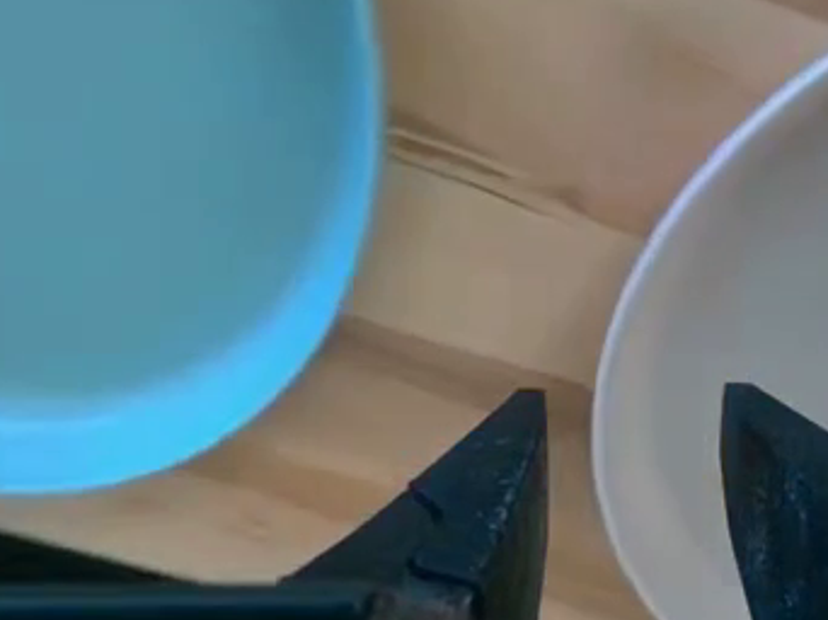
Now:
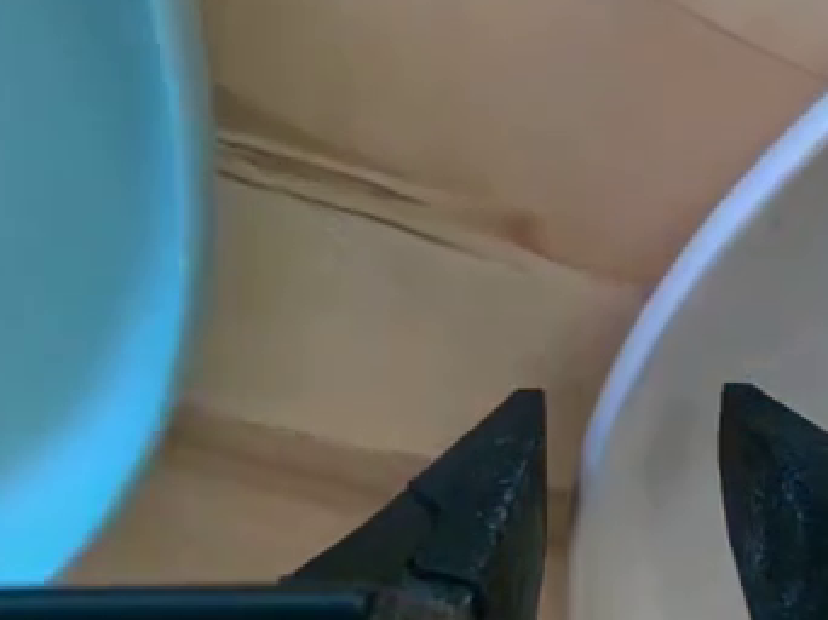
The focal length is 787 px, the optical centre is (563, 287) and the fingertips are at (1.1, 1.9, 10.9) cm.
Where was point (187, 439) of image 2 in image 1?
[346, 336]
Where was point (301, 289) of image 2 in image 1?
[429, 234]
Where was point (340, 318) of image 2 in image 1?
[452, 255]
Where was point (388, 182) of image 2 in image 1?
[490, 163]
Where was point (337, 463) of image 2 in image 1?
[443, 360]
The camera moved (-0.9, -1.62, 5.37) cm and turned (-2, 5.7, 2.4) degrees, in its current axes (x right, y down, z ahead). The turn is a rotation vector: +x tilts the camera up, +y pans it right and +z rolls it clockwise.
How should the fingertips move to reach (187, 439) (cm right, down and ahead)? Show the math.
Same point in image 1: (346, 336)
Lens distortion: small
Without the rotation = (346, 336) rotated by (2, -5.7, -2.4) degrees = (261, 321)
Parallax in y = 321 - 439 = -118 px
Pixels from centre = 321 - 287 = 34 px
Depth = (focal length * move down - pixels from centre * move ahead) / parallax = (787 * (-1.62) - 34 * 5.37) / (-118) = (-1274.94 - 182.58) / (-118) = -1457.52 / (-118) = 12.4 cm
Right of the camera = (x - centre x) * depth / focal length = (187 - 563) * 12.4 / 787 = -5.9 cm
Down from the camera = (y - centre y) * depth / focal length = (439 - 287) * 12.4 / 787 = 2.4 cm
Offset = (right, down, depth) - fingertips = (-5.9, 2.4, 12.4) - (1.1, 1.9, 10.9) = (-7.0, 0.5, 1.5) cm
Would the fingertips close on that exact spot? no
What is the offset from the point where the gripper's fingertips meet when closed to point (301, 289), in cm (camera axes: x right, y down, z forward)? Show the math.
Same point in image 1: (429, 234)
Lens distortion: small
Without the rotation = (429, 234) rotated by (2, -5.7, -2.4) degrees = (344, 212)
Parallax in y = 212 - 289 = -77 px
Pixels from centre = 212 - 287 = -75 px
Depth = (focal length * move down - pixels from centre * move ahead) / parallax = (787 * (-1.62) - (-75) * 5.37) / (-77) = (-1274.94 - (-402.75)) / (-77) = -872.19 / (-77) = 11.3 cm
Right of the camera = (x - centre x) * depth / focal length = (301 - 563) * 11.3 / 787 = -3.8 cm
Down from the camera = (y - centre y) * depth / focal length = (289 - 287) * 11.3 / 787 = 0.0 cm
Offset = (right, down, depth) - fingertips = (-3.8, 0.0, 11.3) - (1.1, 1.9, 10.9) = (-4.9, -1.9, 0.4) cm
Would the fingertips close on that exact spot? maybe
